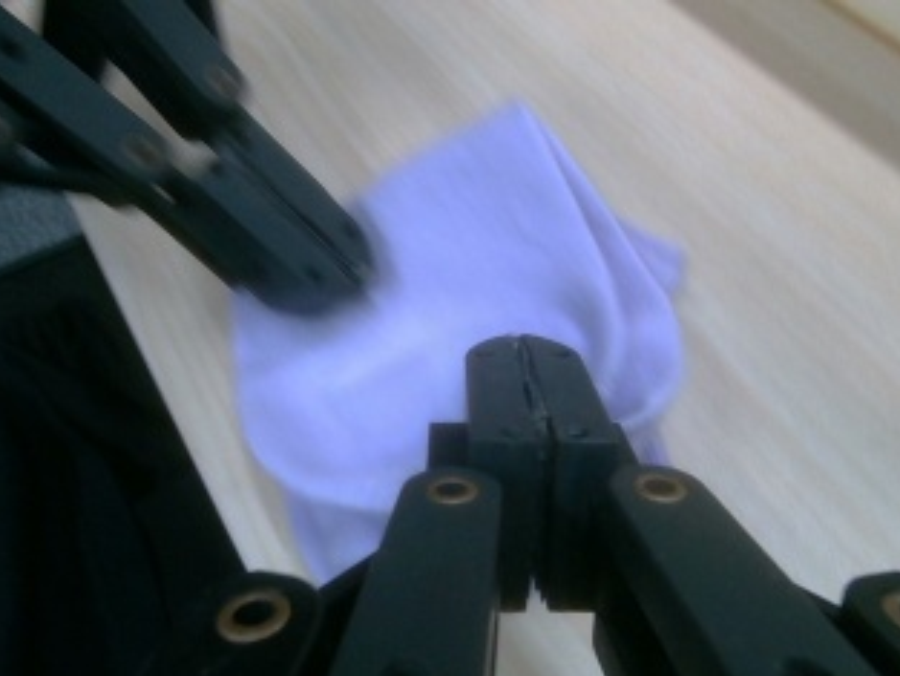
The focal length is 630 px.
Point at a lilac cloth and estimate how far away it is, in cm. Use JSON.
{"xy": [507, 254], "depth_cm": 11.6}
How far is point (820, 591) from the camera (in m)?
0.12
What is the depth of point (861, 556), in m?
0.12
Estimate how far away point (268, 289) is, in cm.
12.4
